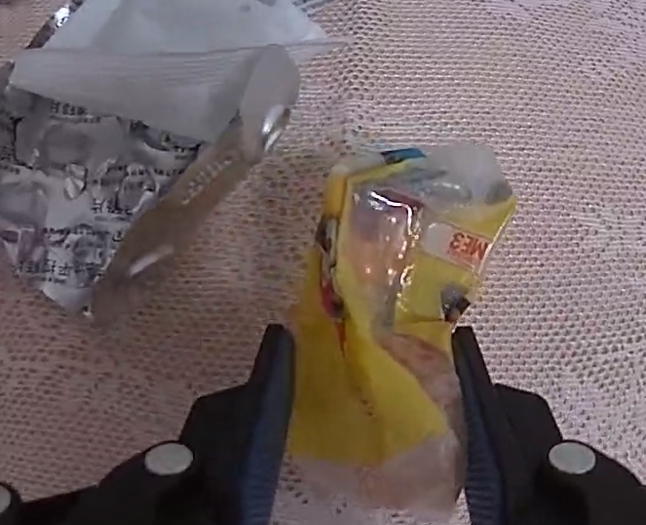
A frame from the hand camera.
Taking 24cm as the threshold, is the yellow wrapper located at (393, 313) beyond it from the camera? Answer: No
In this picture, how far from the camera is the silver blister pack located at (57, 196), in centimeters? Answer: Roughly 15.1cm.
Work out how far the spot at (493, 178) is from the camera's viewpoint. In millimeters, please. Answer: Close to 116mm.
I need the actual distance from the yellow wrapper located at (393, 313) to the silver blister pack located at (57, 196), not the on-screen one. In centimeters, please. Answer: Roughly 9.7cm.
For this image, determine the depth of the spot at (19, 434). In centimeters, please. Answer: It's about 13.6cm away.
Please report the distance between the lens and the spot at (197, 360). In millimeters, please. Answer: The depth is 144mm.
